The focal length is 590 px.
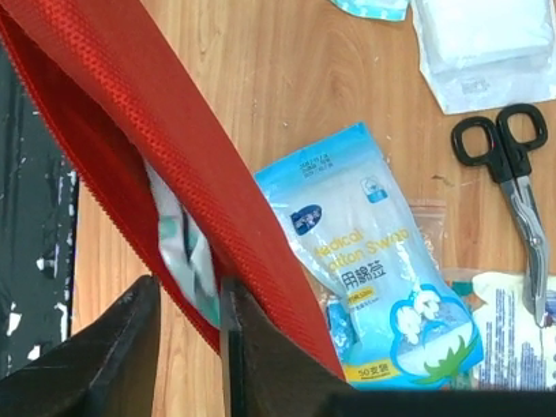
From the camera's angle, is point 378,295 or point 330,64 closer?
point 378,295

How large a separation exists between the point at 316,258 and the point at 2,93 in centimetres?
24.3

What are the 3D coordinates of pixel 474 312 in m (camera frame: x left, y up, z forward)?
(-0.129, -0.069, 0.403)

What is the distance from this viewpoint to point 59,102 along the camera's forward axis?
0.131 meters

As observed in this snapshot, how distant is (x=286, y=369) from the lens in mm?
86

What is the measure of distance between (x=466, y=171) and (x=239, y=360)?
348mm

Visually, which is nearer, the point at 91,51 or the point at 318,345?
the point at 91,51

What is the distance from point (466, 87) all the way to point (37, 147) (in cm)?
29.5

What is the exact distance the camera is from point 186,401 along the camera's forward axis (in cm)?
39.2

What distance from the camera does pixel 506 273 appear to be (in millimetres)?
408

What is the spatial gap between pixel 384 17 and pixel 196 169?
316 mm

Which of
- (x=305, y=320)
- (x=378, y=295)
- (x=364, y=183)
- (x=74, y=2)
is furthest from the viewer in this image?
(x=364, y=183)

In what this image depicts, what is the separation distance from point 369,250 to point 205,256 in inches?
9.55

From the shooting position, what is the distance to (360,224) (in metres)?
0.378

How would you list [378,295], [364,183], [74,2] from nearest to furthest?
[74,2], [378,295], [364,183]

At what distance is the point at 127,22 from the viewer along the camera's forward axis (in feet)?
0.428

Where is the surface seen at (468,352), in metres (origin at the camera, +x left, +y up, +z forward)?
(-0.116, -0.089, 0.375)

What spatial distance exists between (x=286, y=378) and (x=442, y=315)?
30.9cm

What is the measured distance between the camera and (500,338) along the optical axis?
39.7 centimetres

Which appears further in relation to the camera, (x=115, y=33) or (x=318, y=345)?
(x=318, y=345)

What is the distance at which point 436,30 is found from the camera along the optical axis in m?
0.398

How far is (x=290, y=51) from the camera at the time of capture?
40.6 cm

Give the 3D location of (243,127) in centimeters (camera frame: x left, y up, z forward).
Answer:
(2.4, 5.5, 40.1)
